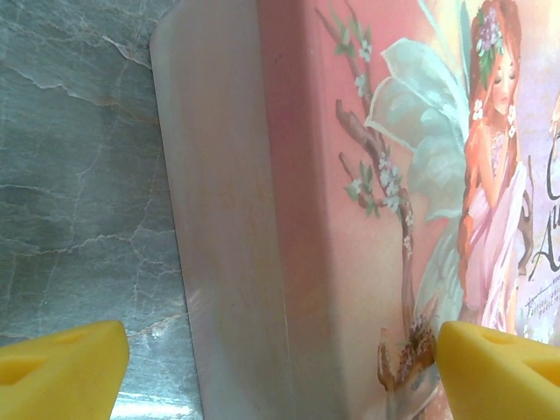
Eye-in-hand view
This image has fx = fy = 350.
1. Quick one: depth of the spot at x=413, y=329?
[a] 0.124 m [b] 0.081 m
b
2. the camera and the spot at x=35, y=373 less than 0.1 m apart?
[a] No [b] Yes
b
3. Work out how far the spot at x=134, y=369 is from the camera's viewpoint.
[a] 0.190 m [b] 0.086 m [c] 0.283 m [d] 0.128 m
d
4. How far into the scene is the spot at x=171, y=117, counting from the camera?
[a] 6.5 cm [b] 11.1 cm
b
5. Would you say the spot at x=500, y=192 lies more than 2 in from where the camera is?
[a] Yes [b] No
a
